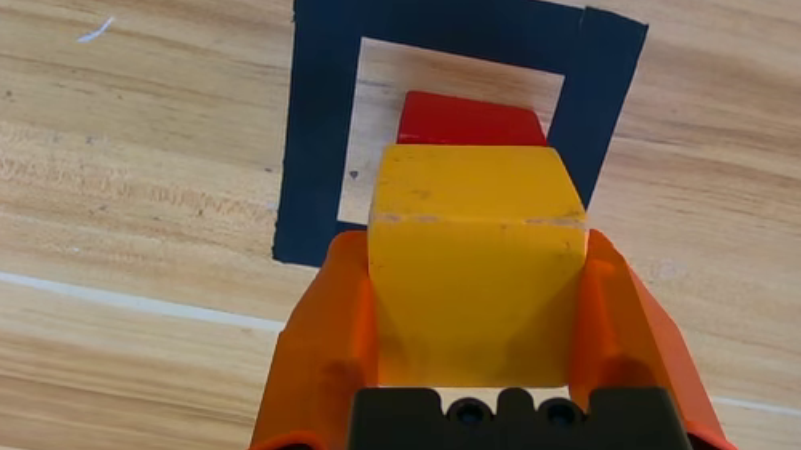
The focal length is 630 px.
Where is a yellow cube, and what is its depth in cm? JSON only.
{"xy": [478, 228], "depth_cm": 12.0}
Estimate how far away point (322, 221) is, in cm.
21.5
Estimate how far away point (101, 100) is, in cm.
19.7
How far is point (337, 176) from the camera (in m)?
0.21
